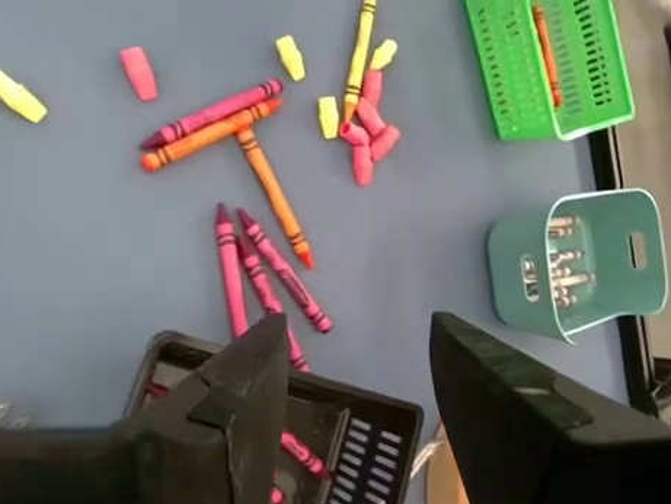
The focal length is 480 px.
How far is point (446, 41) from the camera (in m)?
0.361
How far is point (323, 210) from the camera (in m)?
0.299
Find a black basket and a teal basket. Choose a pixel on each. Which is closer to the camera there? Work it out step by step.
Black basket: pixel (357, 424), depth ≈ 28.0 cm
Teal basket: pixel (616, 238), depth ≈ 41.4 cm
Depths: 28.0 < 41.4
Closer: black basket
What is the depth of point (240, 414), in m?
0.065
